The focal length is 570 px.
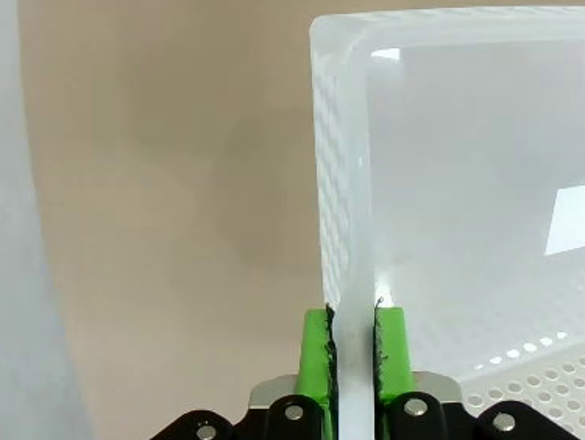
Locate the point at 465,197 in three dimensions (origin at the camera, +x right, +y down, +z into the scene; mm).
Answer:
(69, -9, 217)

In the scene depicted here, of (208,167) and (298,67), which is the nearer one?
(298,67)

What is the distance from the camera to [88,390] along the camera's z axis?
0.344 meters

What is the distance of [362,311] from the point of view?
0.479ft

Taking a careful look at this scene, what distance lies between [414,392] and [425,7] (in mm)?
168

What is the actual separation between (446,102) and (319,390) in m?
0.119

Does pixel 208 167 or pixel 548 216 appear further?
pixel 208 167

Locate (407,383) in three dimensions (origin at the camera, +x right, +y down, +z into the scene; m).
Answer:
(0.026, 0.037, 0.122)

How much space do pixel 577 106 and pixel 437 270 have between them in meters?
0.090

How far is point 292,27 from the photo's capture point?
0.744 feet

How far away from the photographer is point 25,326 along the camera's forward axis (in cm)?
152.0

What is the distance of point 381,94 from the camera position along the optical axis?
0.188 meters

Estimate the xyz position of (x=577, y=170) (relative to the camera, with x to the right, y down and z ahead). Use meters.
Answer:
(0.123, -0.021, 0.223)

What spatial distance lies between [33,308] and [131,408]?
4.271 feet

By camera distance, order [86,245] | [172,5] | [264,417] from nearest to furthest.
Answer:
[264,417] → [172,5] → [86,245]

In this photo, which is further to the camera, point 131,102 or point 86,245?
point 86,245

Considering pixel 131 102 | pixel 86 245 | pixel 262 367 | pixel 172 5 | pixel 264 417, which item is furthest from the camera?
pixel 262 367

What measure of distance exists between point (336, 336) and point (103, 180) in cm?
16.3

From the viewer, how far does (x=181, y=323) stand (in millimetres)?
311

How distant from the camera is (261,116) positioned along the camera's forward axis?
9.76 inches

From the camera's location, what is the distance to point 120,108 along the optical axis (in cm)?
24.5

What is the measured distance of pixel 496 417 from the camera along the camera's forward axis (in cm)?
10.2

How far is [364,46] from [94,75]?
6.08 inches
